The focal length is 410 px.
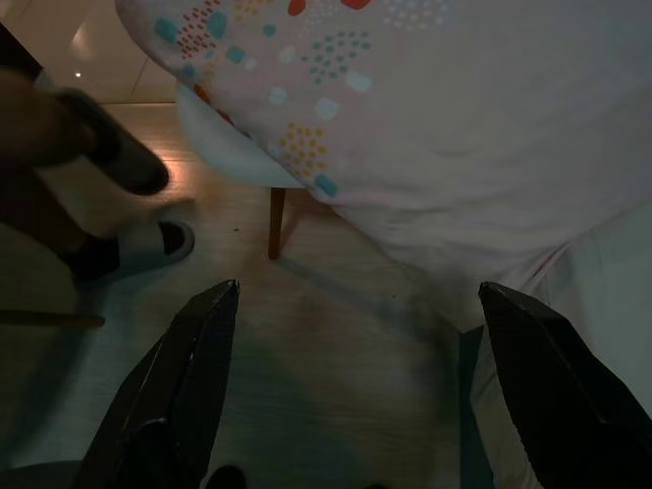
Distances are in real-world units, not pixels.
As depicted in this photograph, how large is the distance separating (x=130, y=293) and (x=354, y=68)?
726 millimetres

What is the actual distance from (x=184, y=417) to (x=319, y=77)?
36.5 centimetres

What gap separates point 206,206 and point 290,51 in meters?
0.621

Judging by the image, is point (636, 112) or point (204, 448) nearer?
point (204, 448)

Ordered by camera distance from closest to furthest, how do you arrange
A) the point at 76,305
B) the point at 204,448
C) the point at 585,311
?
the point at 204,448, the point at 585,311, the point at 76,305

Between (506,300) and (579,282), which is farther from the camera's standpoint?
(579,282)

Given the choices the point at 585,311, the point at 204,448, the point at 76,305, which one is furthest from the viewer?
the point at 76,305

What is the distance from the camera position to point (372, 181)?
0.375 meters

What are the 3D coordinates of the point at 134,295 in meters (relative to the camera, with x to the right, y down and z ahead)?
(-0.407, 0.118, 0.876)

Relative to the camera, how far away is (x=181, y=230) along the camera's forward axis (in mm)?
906

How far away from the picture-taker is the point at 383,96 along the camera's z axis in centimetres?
36.0

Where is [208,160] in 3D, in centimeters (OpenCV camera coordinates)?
(-15.1, -10.3, 52.8)

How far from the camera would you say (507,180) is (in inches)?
13.40

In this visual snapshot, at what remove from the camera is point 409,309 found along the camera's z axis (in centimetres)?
81.2

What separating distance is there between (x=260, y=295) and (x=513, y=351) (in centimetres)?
78.0

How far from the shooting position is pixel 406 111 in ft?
1.158

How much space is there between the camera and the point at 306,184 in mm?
431

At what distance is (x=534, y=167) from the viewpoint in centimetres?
33.7

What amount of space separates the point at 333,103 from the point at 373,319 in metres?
0.521

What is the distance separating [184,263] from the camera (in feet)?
2.951

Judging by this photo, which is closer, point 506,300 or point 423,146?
point 506,300

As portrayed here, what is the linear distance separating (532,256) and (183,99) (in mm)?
456

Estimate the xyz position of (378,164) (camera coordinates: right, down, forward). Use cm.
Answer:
(4.7, -6.8, 36.7)
